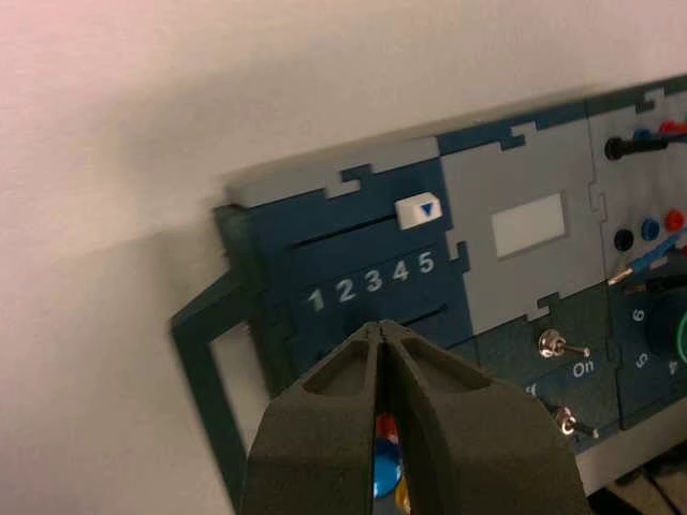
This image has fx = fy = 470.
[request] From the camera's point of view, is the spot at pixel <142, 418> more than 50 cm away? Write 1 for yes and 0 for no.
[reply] 0
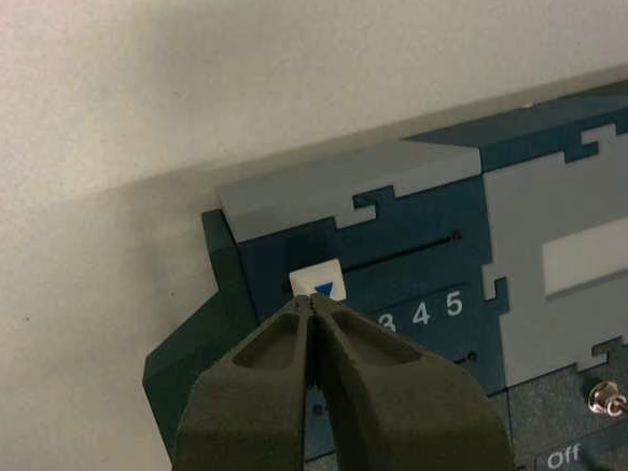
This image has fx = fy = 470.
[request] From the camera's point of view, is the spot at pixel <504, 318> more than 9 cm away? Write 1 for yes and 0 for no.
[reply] 1
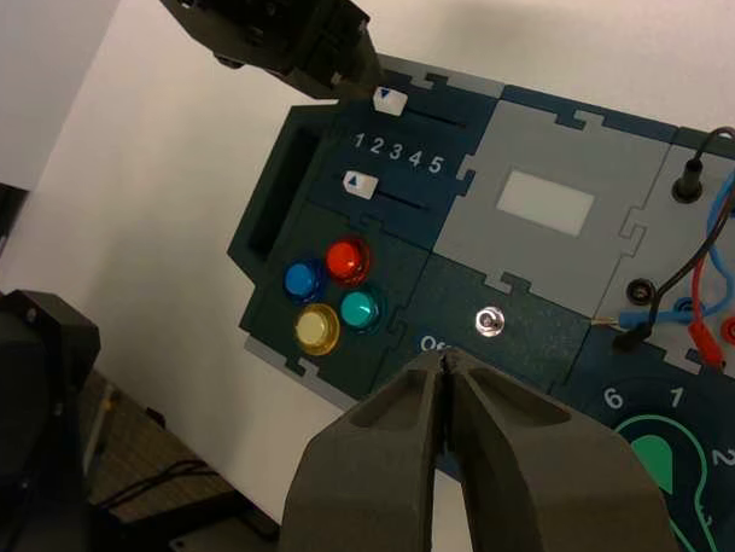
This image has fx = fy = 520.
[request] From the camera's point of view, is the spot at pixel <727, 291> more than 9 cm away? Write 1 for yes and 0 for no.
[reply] 1
